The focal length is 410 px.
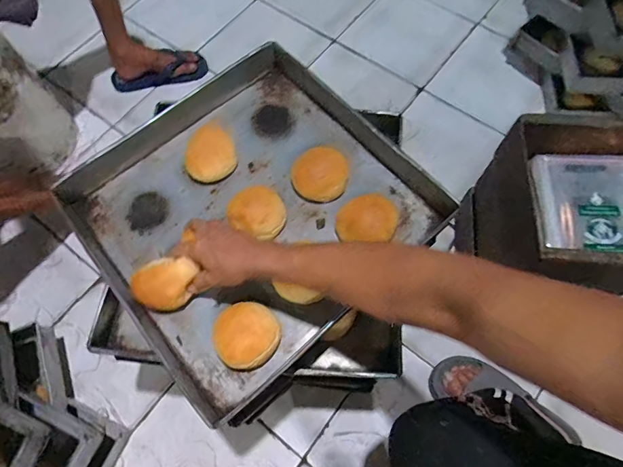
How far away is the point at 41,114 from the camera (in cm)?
97.5

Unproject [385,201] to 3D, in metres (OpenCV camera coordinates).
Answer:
(0.113, -0.049, 0.619)

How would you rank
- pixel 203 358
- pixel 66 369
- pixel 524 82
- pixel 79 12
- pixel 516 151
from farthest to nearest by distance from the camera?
pixel 79 12
pixel 524 82
pixel 66 369
pixel 516 151
pixel 203 358

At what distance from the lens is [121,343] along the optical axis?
643mm

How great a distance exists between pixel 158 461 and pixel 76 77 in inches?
53.04

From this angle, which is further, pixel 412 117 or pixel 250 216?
pixel 412 117

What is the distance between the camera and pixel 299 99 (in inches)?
29.26

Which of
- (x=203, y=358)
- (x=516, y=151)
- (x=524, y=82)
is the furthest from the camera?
(x=524, y=82)

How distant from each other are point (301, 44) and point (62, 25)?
2.853ft

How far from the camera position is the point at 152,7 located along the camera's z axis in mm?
1323

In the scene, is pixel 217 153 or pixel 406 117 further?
pixel 406 117

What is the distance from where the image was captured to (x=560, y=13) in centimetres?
96.2

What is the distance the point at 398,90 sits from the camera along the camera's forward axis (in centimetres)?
114.4

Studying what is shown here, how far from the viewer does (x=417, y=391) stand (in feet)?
2.760

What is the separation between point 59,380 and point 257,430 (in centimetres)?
39.7

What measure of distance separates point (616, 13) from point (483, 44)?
0.363m

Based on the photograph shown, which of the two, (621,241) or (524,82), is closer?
(621,241)

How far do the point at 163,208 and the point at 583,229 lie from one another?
2.217 ft

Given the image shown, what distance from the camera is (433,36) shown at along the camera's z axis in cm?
117.1

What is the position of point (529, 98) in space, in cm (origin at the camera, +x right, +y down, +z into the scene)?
(59.9, -37.0, 111.4)

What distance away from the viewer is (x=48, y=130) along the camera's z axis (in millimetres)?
1000

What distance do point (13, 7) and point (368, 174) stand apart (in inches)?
29.85

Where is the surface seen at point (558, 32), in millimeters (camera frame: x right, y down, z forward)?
(604, -491, 991)
